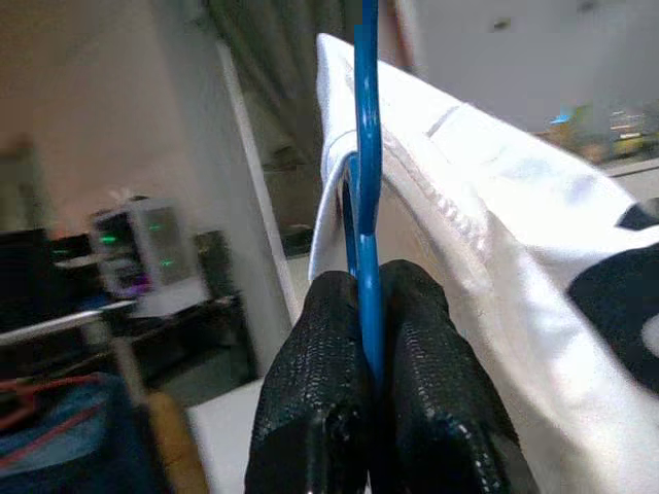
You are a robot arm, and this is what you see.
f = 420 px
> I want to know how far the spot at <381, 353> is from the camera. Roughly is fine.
~7 cm
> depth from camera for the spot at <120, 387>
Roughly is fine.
~85 cm
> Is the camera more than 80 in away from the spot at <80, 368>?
no
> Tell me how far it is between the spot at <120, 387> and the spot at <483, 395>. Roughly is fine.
~95 cm
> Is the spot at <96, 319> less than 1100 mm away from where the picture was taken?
yes
